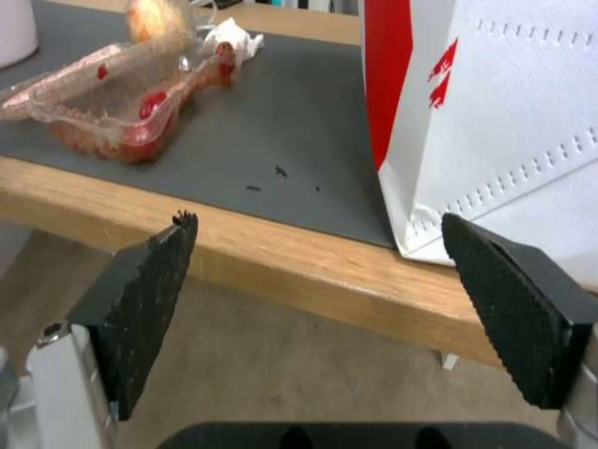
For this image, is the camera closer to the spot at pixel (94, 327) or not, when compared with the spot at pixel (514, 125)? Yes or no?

Yes

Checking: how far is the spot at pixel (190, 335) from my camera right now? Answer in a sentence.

The spot at pixel (190, 335) has a depth from the camera of 99.2 centimeters.

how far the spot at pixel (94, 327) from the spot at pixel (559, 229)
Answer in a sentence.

Between the spot at pixel (94, 327) and the spot at pixel (559, 229), the distance is 20.0 centimeters.

